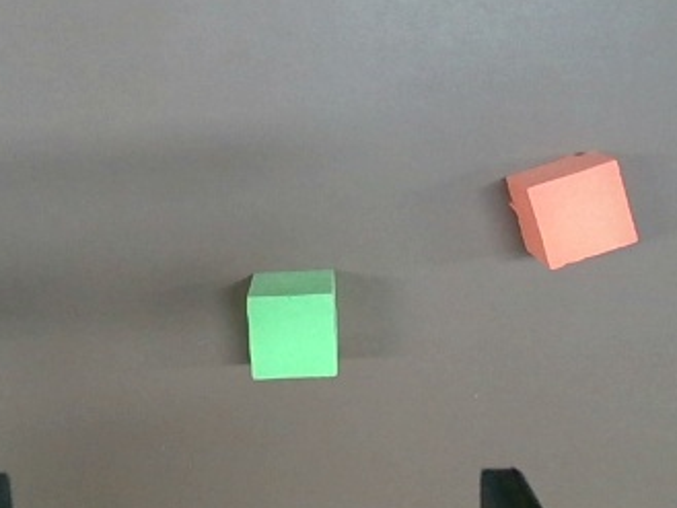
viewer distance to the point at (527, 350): 0.619 metres
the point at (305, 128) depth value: 0.572 metres
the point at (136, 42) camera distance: 0.553 metres
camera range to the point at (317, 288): 0.556 metres
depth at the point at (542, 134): 0.578 metres
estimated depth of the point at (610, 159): 0.527 metres
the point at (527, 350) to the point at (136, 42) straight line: 0.370 metres
